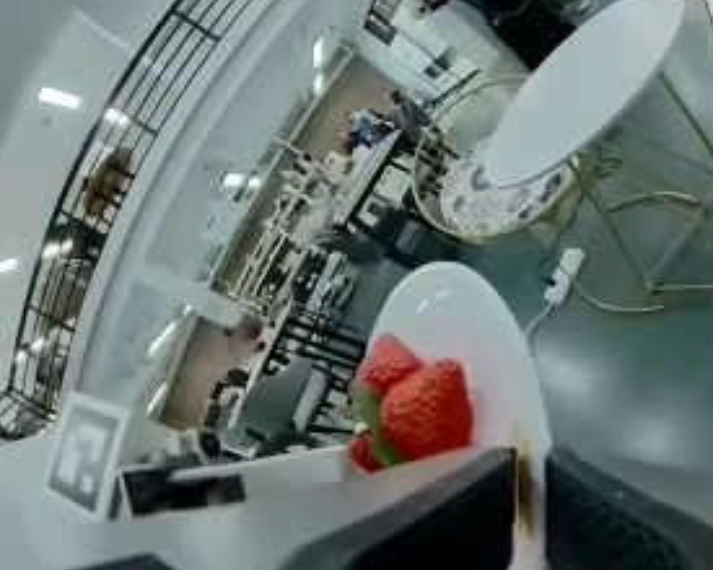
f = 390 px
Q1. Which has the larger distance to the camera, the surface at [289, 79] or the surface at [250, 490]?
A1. The surface at [289, 79].

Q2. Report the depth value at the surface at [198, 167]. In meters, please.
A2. 4.77 meters.

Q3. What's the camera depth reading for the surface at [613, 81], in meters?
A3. 0.44 meters.

